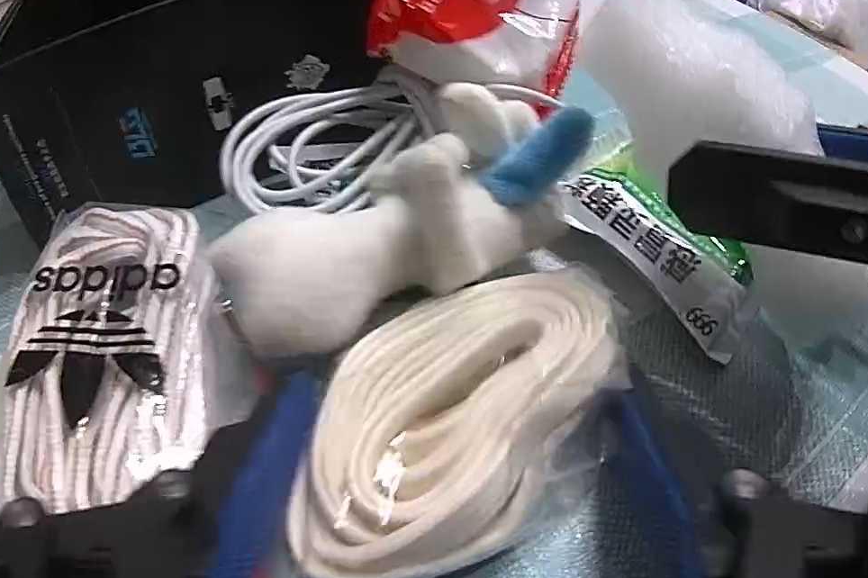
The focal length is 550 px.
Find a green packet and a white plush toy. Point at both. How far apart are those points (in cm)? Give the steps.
Green packet: at (700, 275), depth ≈ 14.3 cm
White plush toy: at (306, 275), depth ≈ 11.0 cm
Gap in the image plane ≈ 9.8 cm
Depth gap = 14.3 − 11.0 = 3.3 cm
Total distance = √(gap in the image plane² + depth gap²) = √(9.8² + 3.3²) = 10.3 cm
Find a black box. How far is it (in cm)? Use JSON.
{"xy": [111, 80], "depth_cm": 13.7}
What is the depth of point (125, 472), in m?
0.091
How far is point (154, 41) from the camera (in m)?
0.139
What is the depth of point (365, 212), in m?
0.120
